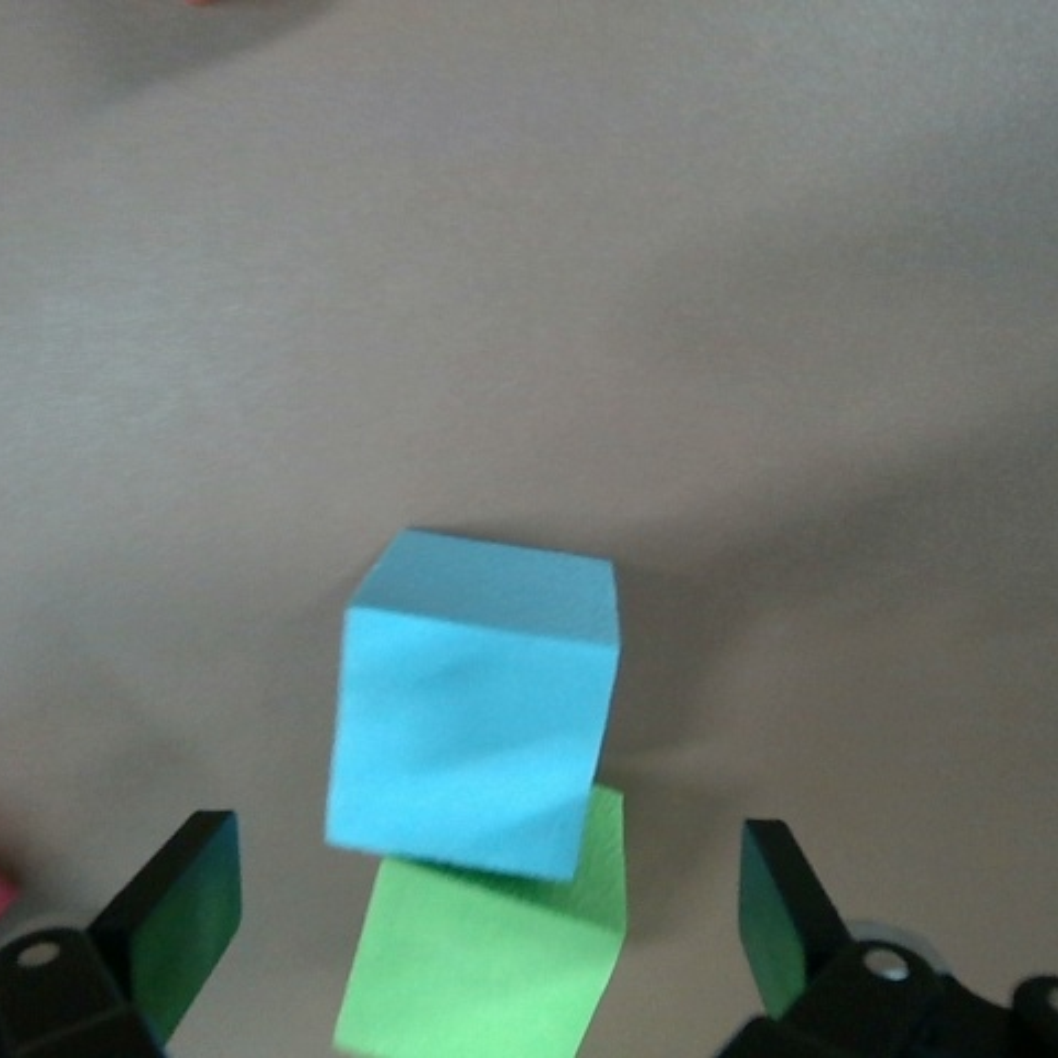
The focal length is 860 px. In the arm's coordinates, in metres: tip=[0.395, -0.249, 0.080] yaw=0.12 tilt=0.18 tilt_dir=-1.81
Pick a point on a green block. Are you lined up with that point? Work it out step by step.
Green block: at (477, 964)
Spot straight below the gripper: (505, 787)
Gap right in the picture ≈ -0.009 m
Gap up in the picture ≈ -0.047 m
Picture right, in the arm's axes = (cos(yaw), sin(yaw)) = (cos(0.12), sin(0.12)) = (0.993, 0.120)
Picture up, in the arm's axes = (-sin(yaw), cos(yaw)) = (-0.120, 0.993)
Move = gap right · picture right + gap up · picture up = -0.009 · (0.993, 0.120) + (-0.047) · (-0.120, 0.993) = (-0.003, -0.048) m
Goal = tip + move = (0.395, -0.249) + (-0.003, -0.048) = (0.392, -0.297) m
Distance to move = √((-0.003)² + (-0.048)²) = 0.048 m
Lined up (within 0.02 m)? 0.048 ≥ 0.02, so no
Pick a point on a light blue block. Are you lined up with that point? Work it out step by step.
Light blue block: at (481, 649)
Spot straight below the gripper: (505, 787)
Gap right in the picture ≈ -0.005 m
Gap up in the picture ≈ 0.033 m
Picture right, in the arm's axes = (cos(yaw), sin(yaw)) = (cos(0.12), sin(0.12)) = (0.993, 0.120)
Picture up, in the arm's axes = (-sin(yaw), cos(yaw)) = (-0.120, 0.993)
Move = gap right · picture right + gap up · picture up = -0.005 · (0.993, 0.120) + 0.033 · (-0.120, 0.993) = (-0.009, 0.032) m
Goal = tip + move = (0.395, -0.249) + (-0.009, 0.032) = (0.386, -0.217) m
Distance to move = √((-0.009)² + 0.032²) = 0.033 m
Lined up (within 0.02 m)? 0.033 ≥ 0.02, so no
